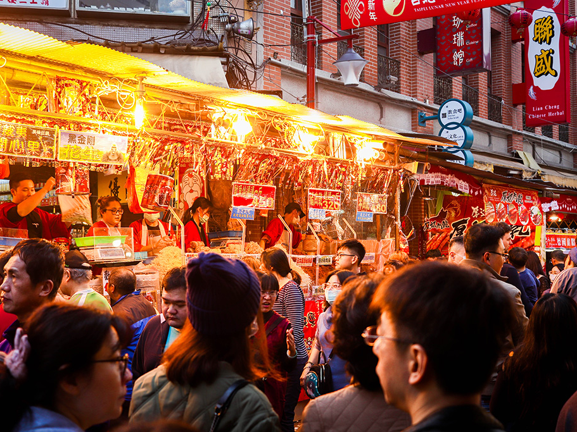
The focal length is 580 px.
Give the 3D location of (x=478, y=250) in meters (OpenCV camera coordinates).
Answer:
(1.60, 0.29, 4.94)

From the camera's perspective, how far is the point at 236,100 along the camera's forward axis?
6927mm

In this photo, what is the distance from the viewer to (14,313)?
3.54 meters

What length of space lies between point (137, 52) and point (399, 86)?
816 centimetres

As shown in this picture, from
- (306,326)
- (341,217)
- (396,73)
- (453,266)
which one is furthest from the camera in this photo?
(396,73)

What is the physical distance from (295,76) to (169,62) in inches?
154

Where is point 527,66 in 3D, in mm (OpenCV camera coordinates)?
(6527, -4104, 16021)

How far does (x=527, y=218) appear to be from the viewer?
44.1ft

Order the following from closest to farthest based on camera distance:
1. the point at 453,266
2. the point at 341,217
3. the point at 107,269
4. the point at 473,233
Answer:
the point at 453,266
the point at 473,233
the point at 107,269
the point at 341,217

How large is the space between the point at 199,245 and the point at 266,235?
5.34ft

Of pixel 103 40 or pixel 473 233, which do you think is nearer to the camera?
pixel 473 233

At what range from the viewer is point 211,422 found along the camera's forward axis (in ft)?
7.19

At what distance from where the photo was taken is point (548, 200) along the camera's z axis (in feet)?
47.8

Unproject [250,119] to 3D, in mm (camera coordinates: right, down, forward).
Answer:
(-504, -1284, 7721)

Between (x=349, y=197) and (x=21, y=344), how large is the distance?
8.02 meters

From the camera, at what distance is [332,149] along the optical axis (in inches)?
340

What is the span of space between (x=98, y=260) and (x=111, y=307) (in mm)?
1239

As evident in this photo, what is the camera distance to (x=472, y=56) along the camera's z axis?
13338 mm

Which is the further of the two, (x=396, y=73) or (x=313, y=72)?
(x=396, y=73)

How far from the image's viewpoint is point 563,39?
49.5 feet

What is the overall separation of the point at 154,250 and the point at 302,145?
2.50 m

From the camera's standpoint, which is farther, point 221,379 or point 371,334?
point 221,379

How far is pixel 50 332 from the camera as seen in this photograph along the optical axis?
1838 millimetres
